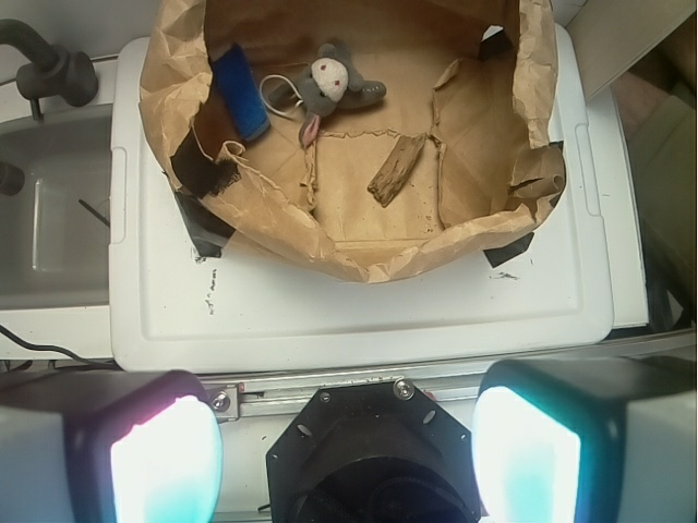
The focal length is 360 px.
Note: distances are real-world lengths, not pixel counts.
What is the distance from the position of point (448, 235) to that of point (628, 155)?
0.26 m

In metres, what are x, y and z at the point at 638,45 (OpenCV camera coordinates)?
(0.213, -0.154, 0.219)

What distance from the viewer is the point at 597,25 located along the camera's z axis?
9.92 inches

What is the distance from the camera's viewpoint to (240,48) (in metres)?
0.28

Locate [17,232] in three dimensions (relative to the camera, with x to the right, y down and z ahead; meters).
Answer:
(-0.348, -0.038, 0.373)

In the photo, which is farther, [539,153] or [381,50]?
[381,50]

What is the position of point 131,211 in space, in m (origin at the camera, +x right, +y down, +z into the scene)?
(-0.169, -0.047, 0.299)

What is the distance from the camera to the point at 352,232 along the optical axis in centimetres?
28.7

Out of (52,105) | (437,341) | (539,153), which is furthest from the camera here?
(52,105)

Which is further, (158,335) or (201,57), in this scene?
(158,335)

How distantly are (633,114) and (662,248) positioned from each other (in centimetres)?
12.3

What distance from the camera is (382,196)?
0.29m

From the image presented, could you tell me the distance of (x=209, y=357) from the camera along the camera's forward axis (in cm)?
28.4

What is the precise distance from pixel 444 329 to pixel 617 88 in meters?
0.27

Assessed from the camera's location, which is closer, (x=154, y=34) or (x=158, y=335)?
(x=154, y=34)

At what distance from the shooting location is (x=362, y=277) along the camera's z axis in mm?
156

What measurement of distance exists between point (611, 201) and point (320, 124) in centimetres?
25.6

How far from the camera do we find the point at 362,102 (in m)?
0.28

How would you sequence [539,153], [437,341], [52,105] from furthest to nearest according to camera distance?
[52,105] > [437,341] > [539,153]

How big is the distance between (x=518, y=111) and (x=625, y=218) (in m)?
0.19

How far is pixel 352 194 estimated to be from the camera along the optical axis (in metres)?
0.29

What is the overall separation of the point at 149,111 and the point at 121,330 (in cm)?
18.3

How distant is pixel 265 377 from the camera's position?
0.923 feet
